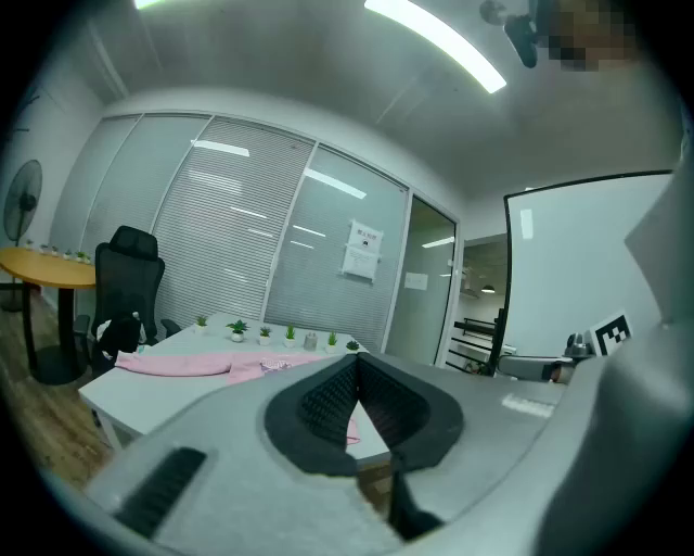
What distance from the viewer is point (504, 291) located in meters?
3.60

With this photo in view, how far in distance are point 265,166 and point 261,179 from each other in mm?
132

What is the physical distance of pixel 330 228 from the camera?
4.404ft

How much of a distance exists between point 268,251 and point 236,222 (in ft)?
1.10

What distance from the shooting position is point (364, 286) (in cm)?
146.1

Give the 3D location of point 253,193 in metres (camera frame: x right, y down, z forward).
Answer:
(-0.781, -0.634, 1.093)

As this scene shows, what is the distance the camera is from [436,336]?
197.1 centimetres

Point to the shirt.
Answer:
[179, 366]

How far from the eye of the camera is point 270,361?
52.0cm

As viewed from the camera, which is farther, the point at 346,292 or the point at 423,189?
the point at 423,189

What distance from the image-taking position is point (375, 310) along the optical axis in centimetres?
150.0

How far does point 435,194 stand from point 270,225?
1977 millimetres

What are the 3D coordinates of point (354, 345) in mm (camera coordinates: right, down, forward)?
(7, 384, 837)

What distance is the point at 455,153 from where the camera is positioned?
5.821 ft

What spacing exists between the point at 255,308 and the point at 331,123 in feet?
6.33

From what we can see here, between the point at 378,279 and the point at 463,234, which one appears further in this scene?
the point at 463,234

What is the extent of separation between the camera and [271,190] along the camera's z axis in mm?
1149

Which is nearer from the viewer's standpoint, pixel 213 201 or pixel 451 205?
pixel 213 201
